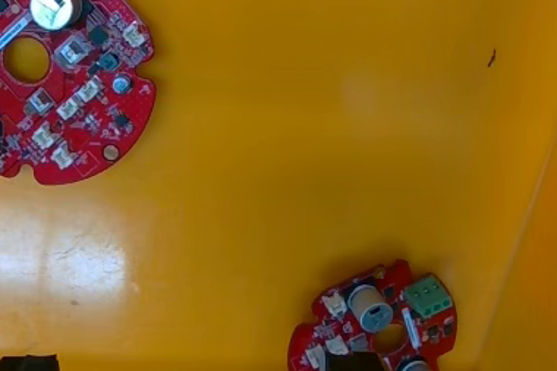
Operator: What distance separates the red circuit board at x=98, y=132 from the camera? Roughly is fine. Don't use digits.
Robot: Twenty-three centimetres.
Operator: Longest side of the metal cylinder at x=368, y=305 — how long? Roughly is fine. Don't use digits.
Robot: Two centimetres.
Operator: Wider than 3.6 centimetres? I mean the metal cylinder at x=368, y=305. (yes/no)
Robot: No.
Operator: Give me the depth of the metal cylinder at x=368, y=305. Roughly is fine. Don't use digits.
Robot: Twenty-six centimetres.
